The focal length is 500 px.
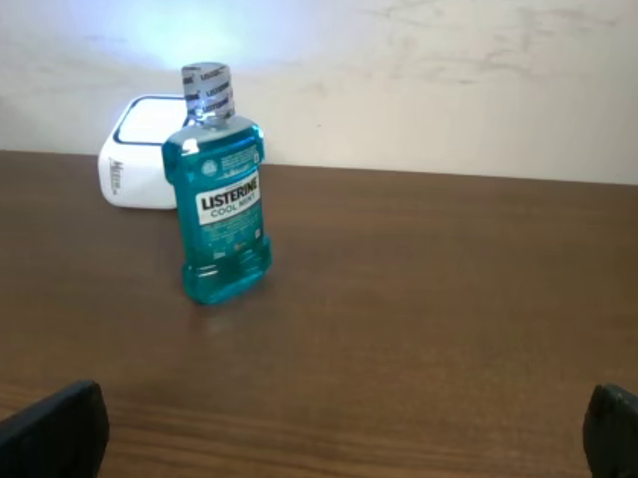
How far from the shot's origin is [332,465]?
27.1 cm

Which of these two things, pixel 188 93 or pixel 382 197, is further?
pixel 382 197

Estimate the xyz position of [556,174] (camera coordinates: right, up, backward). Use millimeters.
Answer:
(297, 81, -600)

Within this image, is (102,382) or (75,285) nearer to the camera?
(102,382)

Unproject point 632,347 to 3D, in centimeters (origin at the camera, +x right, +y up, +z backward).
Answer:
(22.6, -7.8, -34.5)

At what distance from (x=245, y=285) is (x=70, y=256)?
0.567 ft

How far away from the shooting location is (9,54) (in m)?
0.62

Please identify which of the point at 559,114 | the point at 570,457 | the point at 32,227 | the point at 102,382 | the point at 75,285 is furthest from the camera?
the point at 559,114

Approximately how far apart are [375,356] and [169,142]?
201mm

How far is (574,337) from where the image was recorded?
0.36 meters

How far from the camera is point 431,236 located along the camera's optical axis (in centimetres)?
48.2

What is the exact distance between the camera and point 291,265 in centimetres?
43.8

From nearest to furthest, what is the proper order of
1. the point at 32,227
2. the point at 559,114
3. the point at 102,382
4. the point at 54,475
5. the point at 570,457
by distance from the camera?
the point at 54,475 < the point at 570,457 < the point at 102,382 < the point at 32,227 < the point at 559,114

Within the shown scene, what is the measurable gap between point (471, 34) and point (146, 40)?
0.38 m

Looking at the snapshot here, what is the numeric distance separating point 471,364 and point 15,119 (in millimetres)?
647

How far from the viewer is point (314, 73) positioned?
578 millimetres

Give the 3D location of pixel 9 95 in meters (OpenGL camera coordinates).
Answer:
(-0.396, 0.185, -0.645)

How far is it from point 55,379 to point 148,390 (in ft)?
0.21

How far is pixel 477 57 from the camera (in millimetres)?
543

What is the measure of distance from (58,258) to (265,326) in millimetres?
217

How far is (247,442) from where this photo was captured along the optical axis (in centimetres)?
28.5

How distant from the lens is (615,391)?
0.279ft
